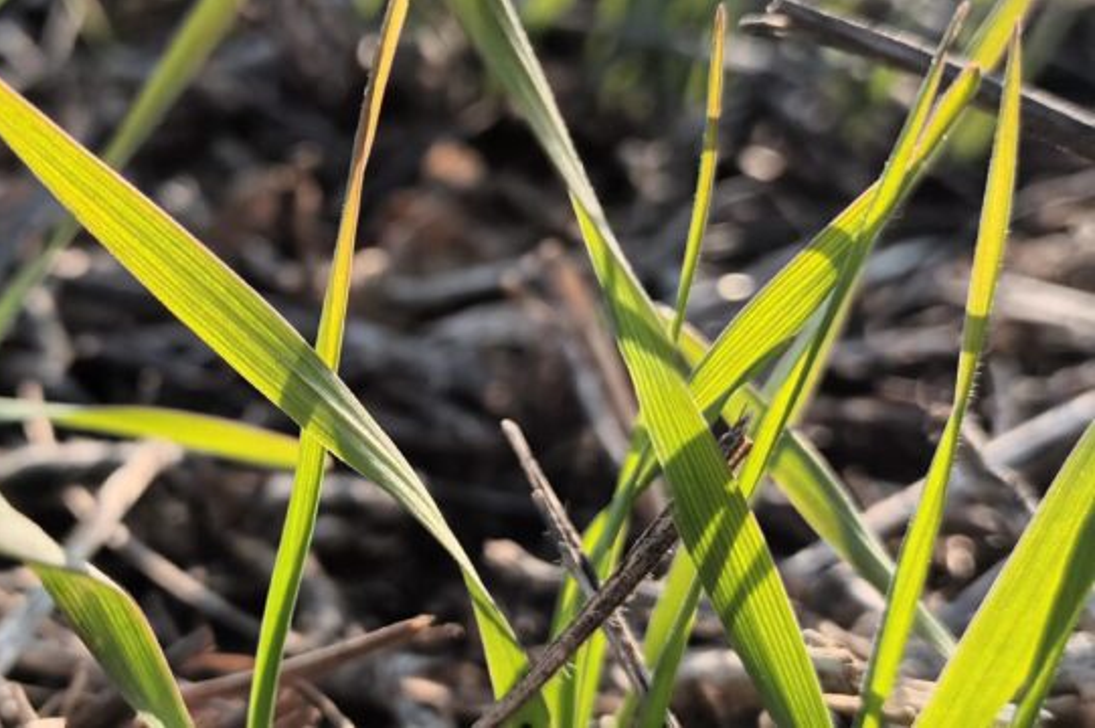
Tell me the distance from the camera to the spot at pixel column 300, row 385.
Options: 42.0 cm | 26.6 cm | 16.8 cm
Answer: 26.6 cm
Tell me the distance from the camera to the thin wooden stick @ column 579, row 559.
Options: 45.2 cm | 115.4 cm | 72.3 cm | 28.3 cm
Answer: 28.3 cm
Tell me the distance from the camera to the blade of grass in sunlight @ column 818, row 274.
Options: 55.3 cm | 18.4 cm | 26.5 cm | 38.3 cm
Answer: 26.5 cm
Tell me the distance from the camera to the spot at pixel column 1021, row 581.
Options: 25.5 cm | 12.1 cm
Answer: 25.5 cm
Tell me the distance from the camera to the spot at pixel column 968, row 551.
Options: 36.6 cm | 19.2 cm
Answer: 36.6 cm
Tell me the distance from the camera to the spot at pixel column 1091, row 551.
Options: 8.1 cm | 14.3 cm | 25.1 cm | 44.0 cm
Answer: 25.1 cm
How far apart, point to point, are the blade of grass in sunlight @ column 818, row 274 and the thin wooden stick @ column 579, row 559?
Options: 3.0 cm | 4.8 cm
Answer: 4.8 cm
